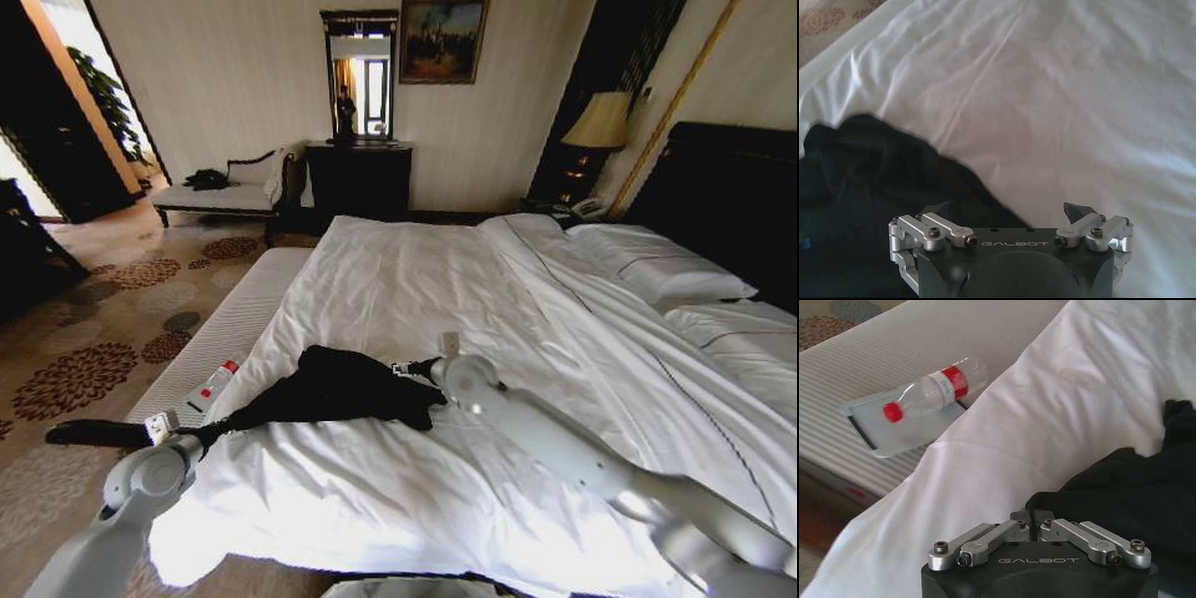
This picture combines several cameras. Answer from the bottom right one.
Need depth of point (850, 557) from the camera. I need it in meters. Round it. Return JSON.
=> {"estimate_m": 0.21}
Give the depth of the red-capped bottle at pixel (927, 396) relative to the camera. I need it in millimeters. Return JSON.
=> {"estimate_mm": 503}
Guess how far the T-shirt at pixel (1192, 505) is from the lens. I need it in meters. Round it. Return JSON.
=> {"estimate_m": 0.24}
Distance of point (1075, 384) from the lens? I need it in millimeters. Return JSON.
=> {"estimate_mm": 371}
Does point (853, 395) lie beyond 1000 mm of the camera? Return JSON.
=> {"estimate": false}
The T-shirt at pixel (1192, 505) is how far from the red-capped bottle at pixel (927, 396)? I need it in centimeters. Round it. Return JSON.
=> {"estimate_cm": 41}
